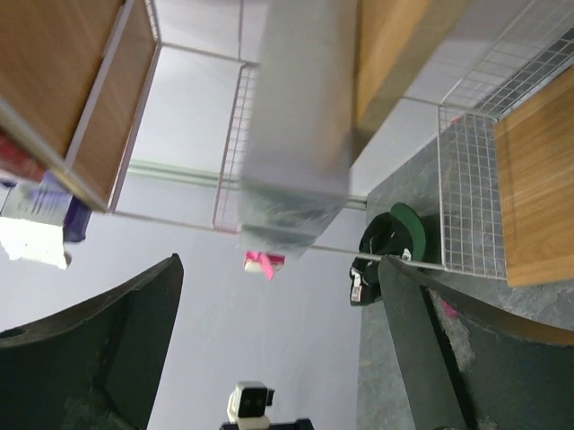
depth of point (294, 89) (centimeters): 12.6
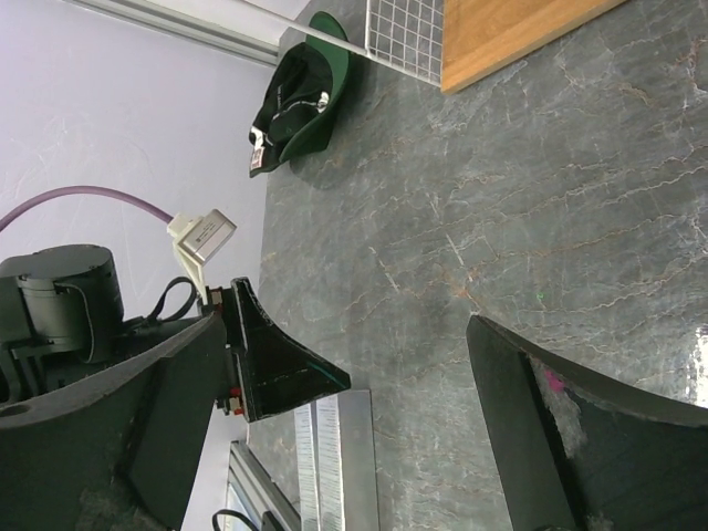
depth of point (52, 350) (centimeters): 26.6
